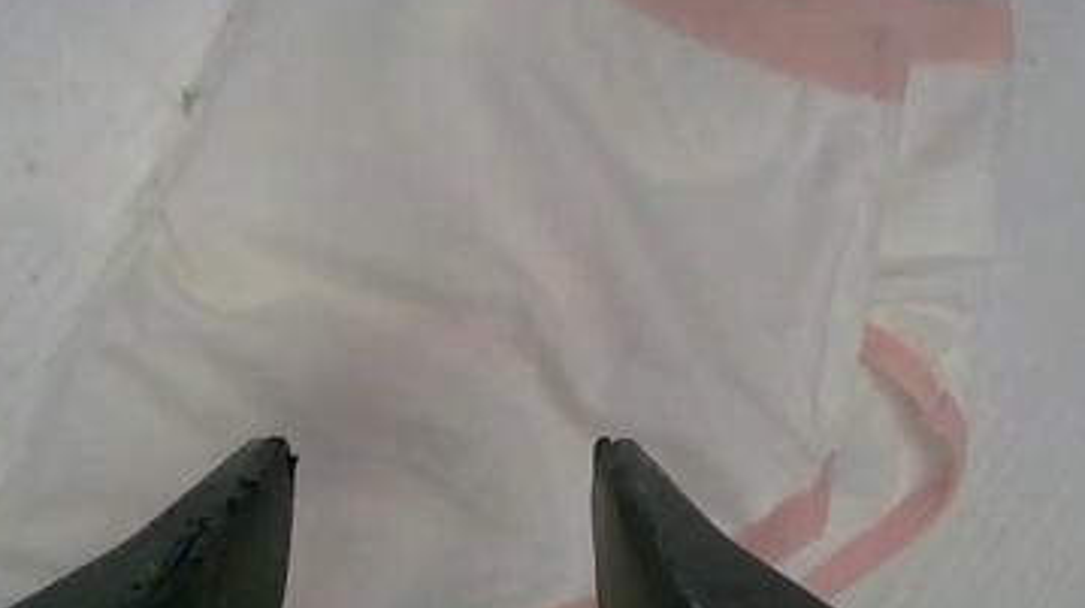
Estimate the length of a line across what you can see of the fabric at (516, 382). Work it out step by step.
Actual size ≈ 17.4 cm
Endpoints: (144, 200), (882, 562)
Apparent size = √((882 − 144)² + (562 − 200)²) = 822 px
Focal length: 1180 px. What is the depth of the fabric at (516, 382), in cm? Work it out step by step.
Depth = focal length × actual size ÷ apparent size = 1180 × 17.4 ÷ 822 = 25.0 cm
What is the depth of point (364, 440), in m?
0.23
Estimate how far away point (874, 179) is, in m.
0.26
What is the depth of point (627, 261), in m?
0.25
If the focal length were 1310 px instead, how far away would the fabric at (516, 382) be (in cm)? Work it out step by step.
Depth = focal length × actual size ÷ apparent size = 1310 × 17.4 ÷ 822 = 27.7 cm
